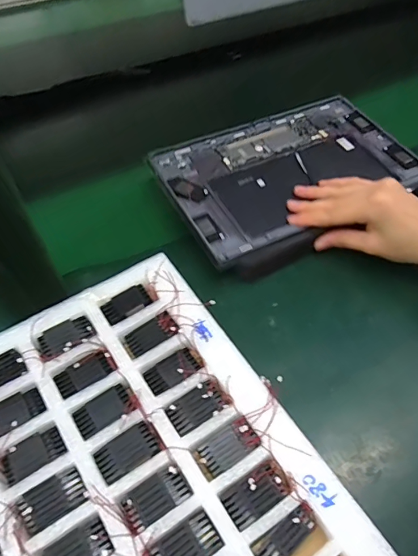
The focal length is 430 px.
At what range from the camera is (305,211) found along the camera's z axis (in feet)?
1.298

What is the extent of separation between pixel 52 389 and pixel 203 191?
9.00 inches

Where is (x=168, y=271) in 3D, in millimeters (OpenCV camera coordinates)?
(-33, -4, 359)

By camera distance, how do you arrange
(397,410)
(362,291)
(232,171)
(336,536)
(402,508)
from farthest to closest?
(232,171), (362,291), (397,410), (402,508), (336,536)

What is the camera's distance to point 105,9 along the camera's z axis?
0.883 metres

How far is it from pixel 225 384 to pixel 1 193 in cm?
19.0

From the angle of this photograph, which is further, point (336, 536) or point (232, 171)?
point (232, 171)

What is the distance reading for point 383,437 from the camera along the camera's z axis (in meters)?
0.303

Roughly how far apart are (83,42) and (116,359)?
0.811m

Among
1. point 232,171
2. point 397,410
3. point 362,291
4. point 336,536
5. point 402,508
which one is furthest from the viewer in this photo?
point 232,171

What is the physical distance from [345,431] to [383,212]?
0.178 meters

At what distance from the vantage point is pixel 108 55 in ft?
3.040

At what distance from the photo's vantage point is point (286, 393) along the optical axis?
32.5 cm

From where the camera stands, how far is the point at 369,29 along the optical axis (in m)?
0.776

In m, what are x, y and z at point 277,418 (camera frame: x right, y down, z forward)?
(0.047, 0.097, 0.287)

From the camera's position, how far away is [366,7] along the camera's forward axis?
0.758 m

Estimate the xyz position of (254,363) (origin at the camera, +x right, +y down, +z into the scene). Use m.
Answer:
(0.037, 0.070, 0.343)

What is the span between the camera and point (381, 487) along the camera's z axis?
0.284m

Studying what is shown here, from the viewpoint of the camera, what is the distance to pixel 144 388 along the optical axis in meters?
0.308

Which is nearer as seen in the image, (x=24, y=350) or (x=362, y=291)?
(x=24, y=350)

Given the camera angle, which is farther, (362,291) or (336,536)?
(362,291)

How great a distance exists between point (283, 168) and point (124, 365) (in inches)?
10.38

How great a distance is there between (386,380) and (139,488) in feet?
0.665
